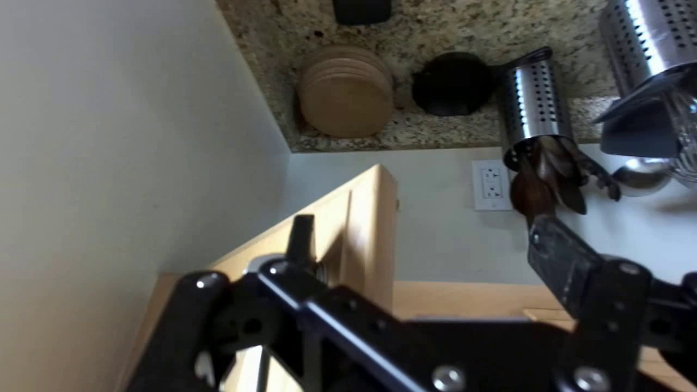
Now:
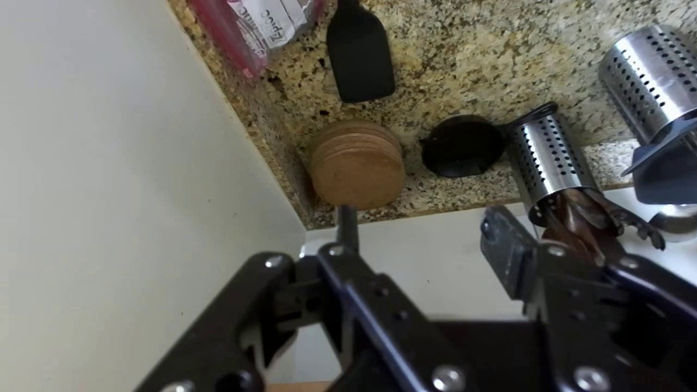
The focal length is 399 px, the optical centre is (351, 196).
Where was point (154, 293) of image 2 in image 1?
[132, 182]
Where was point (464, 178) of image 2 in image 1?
[450, 117]
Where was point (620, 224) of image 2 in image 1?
[585, 174]
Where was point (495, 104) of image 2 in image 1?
[491, 44]
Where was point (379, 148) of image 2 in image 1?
[369, 76]
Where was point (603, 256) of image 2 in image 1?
[563, 204]
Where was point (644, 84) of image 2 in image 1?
[638, 35]
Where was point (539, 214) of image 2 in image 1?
[515, 159]
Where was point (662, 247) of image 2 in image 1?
[617, 198]
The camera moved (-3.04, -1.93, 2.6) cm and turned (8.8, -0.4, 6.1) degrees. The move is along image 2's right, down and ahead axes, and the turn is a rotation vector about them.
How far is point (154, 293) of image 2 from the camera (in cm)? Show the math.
In image 1: (132, 182)
Lens distortion: small
Corrected for the turn = (132, 182) rotated by (-8.8, 0.4, -6.1) degrees = (136, 267)
Parallax in y = 267 − 293 = -26 px
Pixels from centre = 267 − 196 = 71 px
Depth = (focal length × move down − pixels from centre × move ahead) ÷ parallax = (399 × (-1.93) − 71 × 2.6) ÷ (-26) = (-770.07 − 184.6) ÷ (-26) = -954.67 ÷ (-26) = 36.7 cm
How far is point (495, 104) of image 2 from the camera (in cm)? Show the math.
In image 1: (491, 44)
Lens distortion: small
Corrected for the turn = (491, 44) rotated by (-8.8, 0.4, -6.1) degrees = (474, 97)
Parallax in x = 474 − 495 = -21 px
Pixels from centre = 474 − 351 = 123 px
Depth = (focal length × move right − pixels from centre × move ahead) ÷ parallax = (399 × (-3.04) − 123 × 2.6) ÷ (-21) = (-1212.96 − 319.8) ÷ (-21) = -1532.76 ÷ (-21) = 73.0 cm
